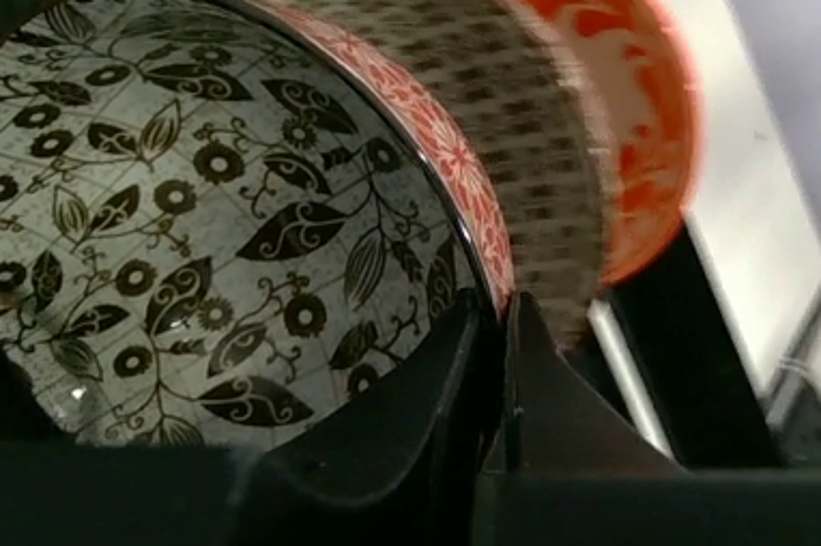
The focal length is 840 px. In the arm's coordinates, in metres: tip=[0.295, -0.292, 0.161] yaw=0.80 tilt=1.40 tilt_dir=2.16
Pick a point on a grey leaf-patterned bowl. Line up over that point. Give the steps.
Grey leaf-patterned bowl: pixel (211, 239)
Going straight down, the gripper lands at: (344, 345)
Gap right in the picture ≈ -0.023 m
Gap up in the picture ≈ 0.021 m
Picture right, in the arm's axes = (cos(yaw), sin(yaw)) = (cos(0.80), sin(0.80)) = (0.697, 0.717)
Picture up, in the arm's axes = (-sin(yaw), cos(yaw)) = (-0.717, 0.697)
Move = gap right × picture right + gap up × picture up = -0.023 × (0.697, 0.717) + 0.021 × (-0.717, 0.697) = (-0.031, -0.002) m
Target = tip + move = (0.295, -0.292) + (-0.031, -0.002) = (0.264, -0.294) m
Distance to move = √((-0.031)² + (-0.002)²) = 0.031 m
Lined up before moving (within 0.02 m)? 0.031 ≥ 0.02, so no
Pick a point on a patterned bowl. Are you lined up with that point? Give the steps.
Patterned bowl: pixel (626, 46)
Going straight down, the gripper lands at: (344, 345)
Gap right in the picture ≈ 0.071 m
Gap up in the picture ≈ 0.101 m
Picture right, in the arm's axes = (cos(yaw), sin(yaw)) = (cos(0.80), sin(0.80)) = (0.697, 0.717)
Picture up, in the arm's axes = (-sin(yaw), cos(yaw)) = (-0.717, 0.697)
Move = gap right × picture right + gap up × picture up = 0.071 × (0.697, 0.717) + 0.101 × (-0.717, 0.697) = (-0.023, 0.121) m
Target = tip + move = (0.295, -0.292) + (-0.023, 0.121) = (0.272, -0.171) m
Distance to move = √((-0.023)² + 0.121²) = 0.123 m
Lined up (within 0.02 m)? 0.123 ≥ 0.02, so no
